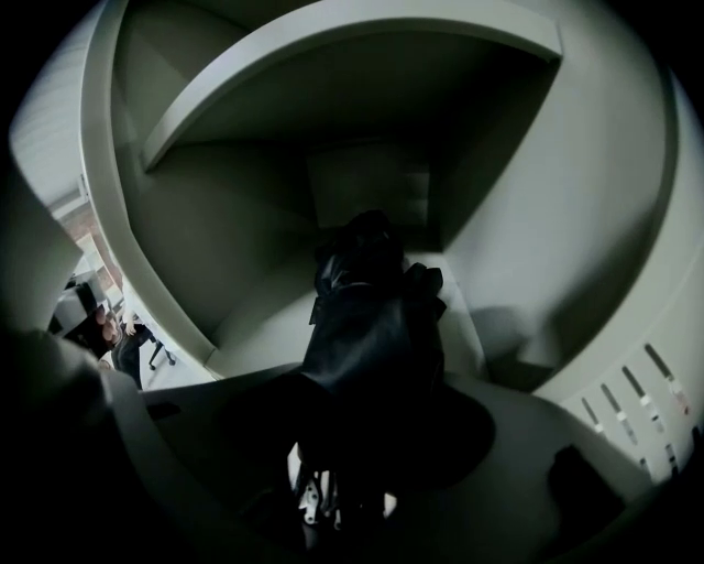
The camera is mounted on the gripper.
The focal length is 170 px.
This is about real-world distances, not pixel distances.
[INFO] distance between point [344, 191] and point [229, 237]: 30.0 cm
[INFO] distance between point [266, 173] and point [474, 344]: 37.4 cm
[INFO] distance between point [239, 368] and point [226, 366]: 1.7 cm
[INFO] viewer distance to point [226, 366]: 12.7 cm
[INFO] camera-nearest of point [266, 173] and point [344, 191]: point [266, 173]
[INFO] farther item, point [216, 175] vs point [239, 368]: point [216, 175]
